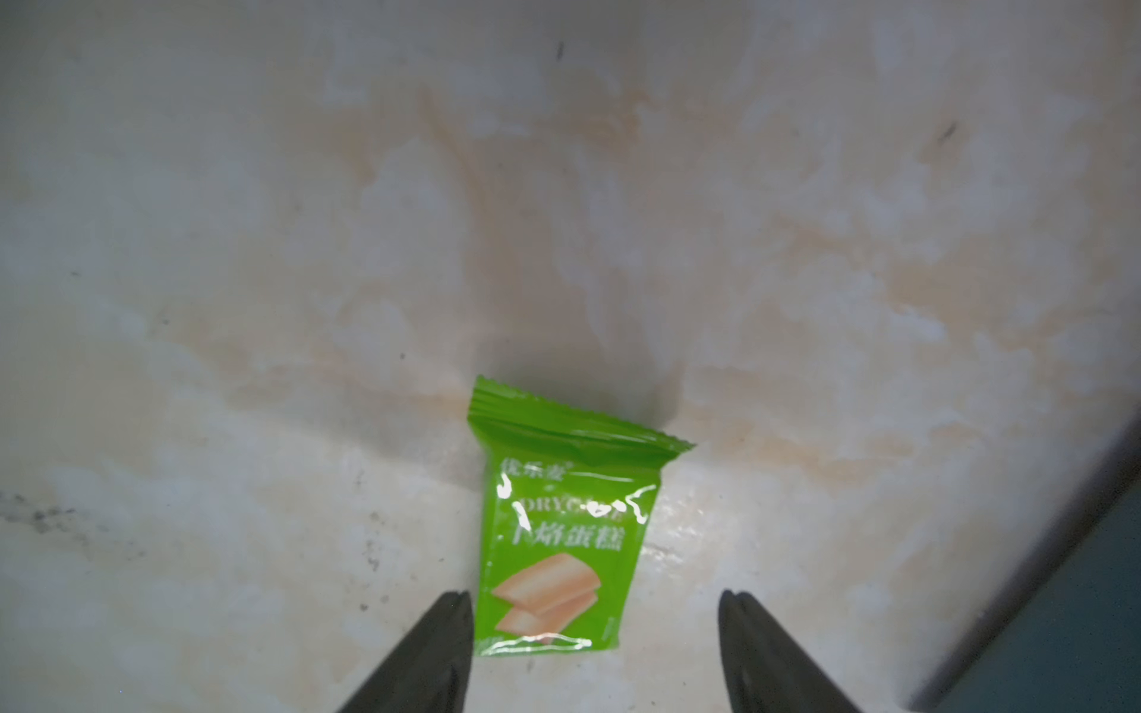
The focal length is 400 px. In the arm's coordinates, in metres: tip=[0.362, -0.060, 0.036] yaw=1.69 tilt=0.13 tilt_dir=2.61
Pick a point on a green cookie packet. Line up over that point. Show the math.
Green cookie packet: pixel (572, 476)
Going straight down, the gripper lands at: (573, 557)
Gap right in the picture ≈ 0.001 m
Gap up in the picture ≈ 0.022 m
Picture right, in the arm's axes = (cos(yaw), sin(yaw)) = (cos(1.69), sin(1.69)) = (-0.119, 0.993)
Picture up, in the arm's axes = (-sin(yaw), cos(yaw)) = (-0.993, -0.119)
Move = gap right × picture right + gap up × picture up = 0.001 × (-0.119, 0.993) + 0.022 × (-0.993, -0.119) = (-0.022, -0.002) m
Target = tip + move = (0.362, -0.060) + (-0.022, -0.002) = (0.340, -0.062) m
Distance to move = √((-0.022)² + (-0.002)²) = 0.022 m
Lined up already (within 0.02 m)? 0.022 ≥ 0.02, so no
